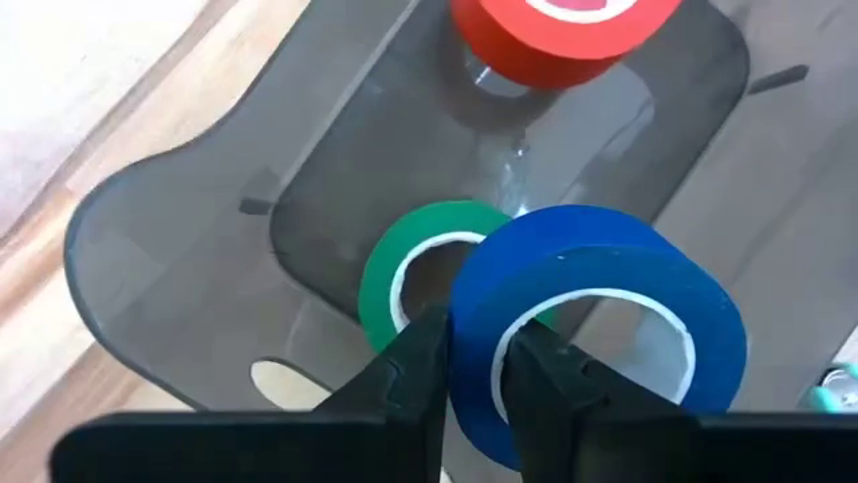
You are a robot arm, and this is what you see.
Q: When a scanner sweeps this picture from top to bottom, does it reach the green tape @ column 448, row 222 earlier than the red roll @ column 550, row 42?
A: no
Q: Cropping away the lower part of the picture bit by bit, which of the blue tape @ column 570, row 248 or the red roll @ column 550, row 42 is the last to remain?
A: the red roll
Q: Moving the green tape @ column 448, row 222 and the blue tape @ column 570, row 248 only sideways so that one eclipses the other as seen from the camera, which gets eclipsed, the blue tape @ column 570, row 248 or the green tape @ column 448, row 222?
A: the green tape
